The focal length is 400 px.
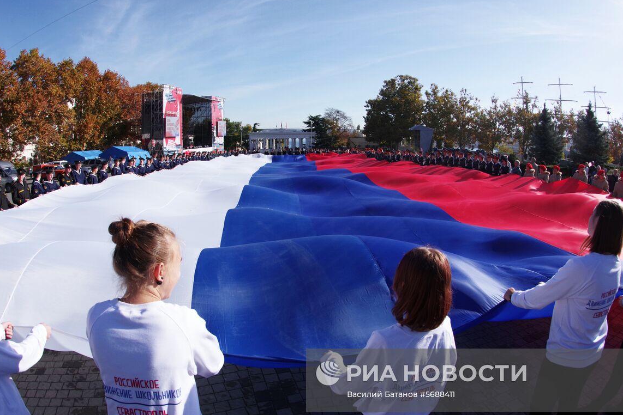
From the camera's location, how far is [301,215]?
6.23m

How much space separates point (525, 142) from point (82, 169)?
34371mm

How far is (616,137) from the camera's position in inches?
1463

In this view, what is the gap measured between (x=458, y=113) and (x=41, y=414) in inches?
1616

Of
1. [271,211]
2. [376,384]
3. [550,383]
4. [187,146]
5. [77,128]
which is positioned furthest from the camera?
[187,146]

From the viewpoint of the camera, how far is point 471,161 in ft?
50.7

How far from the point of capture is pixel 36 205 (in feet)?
18.6

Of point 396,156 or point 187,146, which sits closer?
point 396,156

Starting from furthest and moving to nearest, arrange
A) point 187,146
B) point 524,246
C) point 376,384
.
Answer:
point 187,146 → point 524,246 → point 376,384

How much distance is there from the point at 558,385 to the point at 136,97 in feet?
143

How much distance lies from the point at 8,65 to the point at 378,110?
3488cm

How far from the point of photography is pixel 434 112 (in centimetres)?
4194

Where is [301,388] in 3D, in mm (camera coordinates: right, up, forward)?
(-96, -1689, 3725)

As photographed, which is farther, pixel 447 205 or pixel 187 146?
pixel 187 146

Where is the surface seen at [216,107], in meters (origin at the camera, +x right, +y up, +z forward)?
(-11.32, 11.86, 47.80)

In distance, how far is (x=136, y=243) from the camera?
4.44 feet

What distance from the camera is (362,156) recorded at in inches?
782

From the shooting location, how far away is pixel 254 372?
3.97m

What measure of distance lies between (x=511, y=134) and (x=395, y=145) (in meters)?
14.4

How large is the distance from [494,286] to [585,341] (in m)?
0.92

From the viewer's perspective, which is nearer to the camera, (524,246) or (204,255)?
(204,255)

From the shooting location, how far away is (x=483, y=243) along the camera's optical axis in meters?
4.66

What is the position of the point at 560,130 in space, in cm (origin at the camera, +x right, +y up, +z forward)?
(2127, 654, 3484)
